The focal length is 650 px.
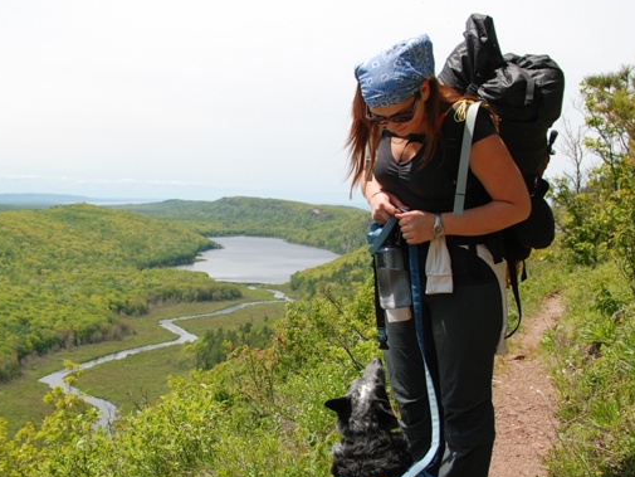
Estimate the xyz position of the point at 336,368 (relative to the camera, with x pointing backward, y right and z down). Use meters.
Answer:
(-5.41, 0.15, 1.10)

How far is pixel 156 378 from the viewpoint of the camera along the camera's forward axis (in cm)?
6052

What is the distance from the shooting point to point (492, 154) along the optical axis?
2.30m

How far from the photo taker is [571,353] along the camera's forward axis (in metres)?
5.16

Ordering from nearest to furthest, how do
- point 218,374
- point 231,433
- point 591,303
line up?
1. point 231,433
2. point 591,303
3. point 218,374

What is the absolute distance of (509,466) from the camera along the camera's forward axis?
12.2 ft

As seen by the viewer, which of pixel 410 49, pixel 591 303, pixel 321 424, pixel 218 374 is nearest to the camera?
pixel 410 49

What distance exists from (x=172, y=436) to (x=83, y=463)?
2447 mm

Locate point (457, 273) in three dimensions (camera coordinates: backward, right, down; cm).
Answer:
(-240, 50, 13)

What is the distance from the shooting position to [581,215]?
8.91 metres

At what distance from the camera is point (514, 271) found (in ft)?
8.37

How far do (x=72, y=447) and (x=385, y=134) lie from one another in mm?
7062

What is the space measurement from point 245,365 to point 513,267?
4.96 m

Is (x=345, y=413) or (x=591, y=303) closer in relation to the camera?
(x=345, y=413)

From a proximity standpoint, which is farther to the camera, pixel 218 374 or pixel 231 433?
pixel 218 374

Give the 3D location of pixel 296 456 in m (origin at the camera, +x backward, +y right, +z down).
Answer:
(-3.71, -0.13, 1.28)

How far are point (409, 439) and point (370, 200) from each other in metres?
0.99

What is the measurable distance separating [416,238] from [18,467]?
66.1 feet

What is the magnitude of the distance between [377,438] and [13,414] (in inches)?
2575

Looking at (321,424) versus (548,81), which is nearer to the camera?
(548,81)

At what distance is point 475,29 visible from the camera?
250 cm

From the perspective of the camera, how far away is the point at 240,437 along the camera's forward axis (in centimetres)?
472

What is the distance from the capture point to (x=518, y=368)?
5.63m
